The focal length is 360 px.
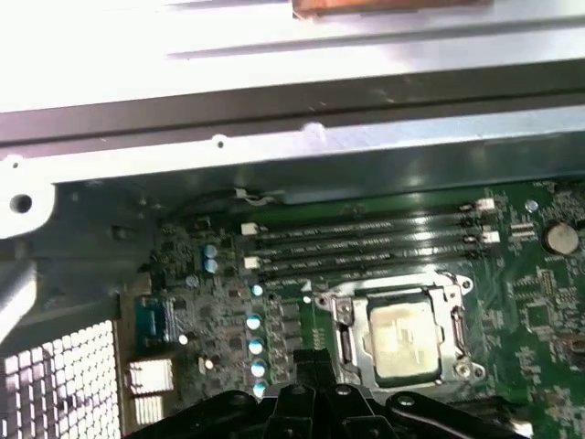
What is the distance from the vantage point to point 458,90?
89mm

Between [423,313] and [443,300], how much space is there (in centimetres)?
1.6

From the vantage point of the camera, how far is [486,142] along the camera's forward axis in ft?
0.308

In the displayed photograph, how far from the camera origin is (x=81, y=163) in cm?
8.8

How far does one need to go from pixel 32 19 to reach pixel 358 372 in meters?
0.339

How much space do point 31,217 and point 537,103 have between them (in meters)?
0.129

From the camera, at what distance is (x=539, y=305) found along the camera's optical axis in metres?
0.235

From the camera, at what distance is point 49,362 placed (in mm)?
140

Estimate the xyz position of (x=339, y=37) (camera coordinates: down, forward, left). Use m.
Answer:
(-0.139, 0.270, -0.037)

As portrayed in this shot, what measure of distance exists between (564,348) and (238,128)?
0.260 meters

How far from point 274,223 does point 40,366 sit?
0.141m

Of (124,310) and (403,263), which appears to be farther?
(403,263)

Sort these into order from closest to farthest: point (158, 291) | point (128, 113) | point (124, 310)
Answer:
point (128, 113) → point (124, 310) → point (158, 291)

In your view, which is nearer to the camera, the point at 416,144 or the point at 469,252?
the point at 416,144

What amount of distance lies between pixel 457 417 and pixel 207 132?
10.1cm

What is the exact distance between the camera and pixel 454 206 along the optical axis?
23.7cm

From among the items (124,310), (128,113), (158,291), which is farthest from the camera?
(158,291)

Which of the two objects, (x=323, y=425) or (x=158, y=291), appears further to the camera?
(x=158, y=291)

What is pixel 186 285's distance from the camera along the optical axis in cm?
23.2

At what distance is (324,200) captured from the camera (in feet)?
0.777

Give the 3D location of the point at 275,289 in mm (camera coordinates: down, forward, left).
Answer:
(42, 233, 10)

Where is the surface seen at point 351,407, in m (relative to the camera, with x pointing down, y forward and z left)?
(0.051, 0.100, -0.017)

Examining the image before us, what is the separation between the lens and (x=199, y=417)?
98mm
